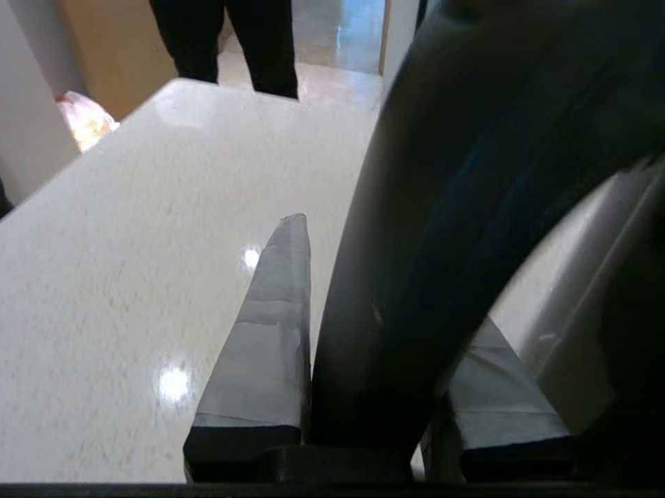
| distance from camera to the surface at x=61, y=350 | 33.3 cm |
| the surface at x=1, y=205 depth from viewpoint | 118.9 cm |
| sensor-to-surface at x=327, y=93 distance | 266.0 cm |
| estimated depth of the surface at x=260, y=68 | 140.5 cm |
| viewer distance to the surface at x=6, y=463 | 27.5 cm |
